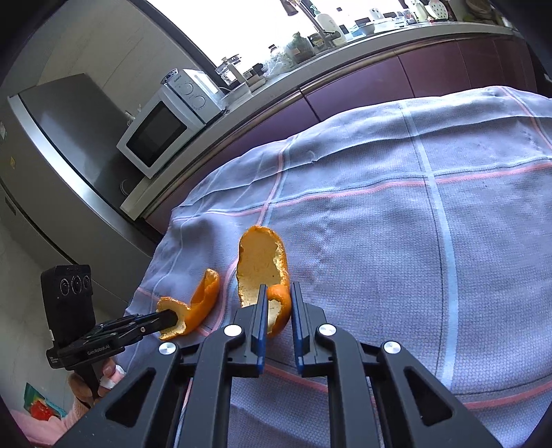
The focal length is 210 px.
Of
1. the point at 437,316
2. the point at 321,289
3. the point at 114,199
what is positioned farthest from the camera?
the point at 114,199

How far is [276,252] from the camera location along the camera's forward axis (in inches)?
5.82

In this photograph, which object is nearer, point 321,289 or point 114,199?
point 321,289

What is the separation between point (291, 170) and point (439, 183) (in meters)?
0.175

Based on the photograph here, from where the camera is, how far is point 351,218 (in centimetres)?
15.8

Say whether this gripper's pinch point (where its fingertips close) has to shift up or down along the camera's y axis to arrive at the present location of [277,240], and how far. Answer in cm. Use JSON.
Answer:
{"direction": "up", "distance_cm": 3.5}

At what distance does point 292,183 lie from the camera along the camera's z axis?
0.240m

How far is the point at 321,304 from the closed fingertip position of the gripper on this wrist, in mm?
28

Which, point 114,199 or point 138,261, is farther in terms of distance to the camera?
point 138,261

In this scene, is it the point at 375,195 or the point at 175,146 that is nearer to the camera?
the point at 375,195

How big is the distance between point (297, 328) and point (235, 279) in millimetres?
109

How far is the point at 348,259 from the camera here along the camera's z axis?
140mm

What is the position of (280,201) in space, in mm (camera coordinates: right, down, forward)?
(4, -41, 232)

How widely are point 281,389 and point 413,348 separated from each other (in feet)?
0.263

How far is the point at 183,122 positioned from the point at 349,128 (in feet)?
2.305

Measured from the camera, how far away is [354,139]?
0.207 meters

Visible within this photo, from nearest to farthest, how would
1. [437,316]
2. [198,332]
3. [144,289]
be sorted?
[437,316], [198,332], [144,289]

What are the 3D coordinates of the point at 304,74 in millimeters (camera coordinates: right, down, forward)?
(72, -444, 444)

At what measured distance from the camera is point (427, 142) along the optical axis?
0.150 metres

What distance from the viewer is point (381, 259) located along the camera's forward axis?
12.4 cm

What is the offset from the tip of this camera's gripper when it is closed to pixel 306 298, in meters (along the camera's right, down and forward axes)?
(0.019, 0.005, 0.011)

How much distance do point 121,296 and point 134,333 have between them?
43.65 inches

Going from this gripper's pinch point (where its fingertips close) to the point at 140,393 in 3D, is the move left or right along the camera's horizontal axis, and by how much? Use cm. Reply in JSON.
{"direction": "left", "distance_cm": 4.7}

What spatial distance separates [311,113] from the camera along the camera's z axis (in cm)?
52.6

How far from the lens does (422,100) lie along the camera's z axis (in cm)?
17.2

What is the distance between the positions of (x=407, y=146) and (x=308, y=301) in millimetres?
171

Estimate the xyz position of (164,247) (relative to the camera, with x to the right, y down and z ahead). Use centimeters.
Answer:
(-21.4, 1.7, 36.0)
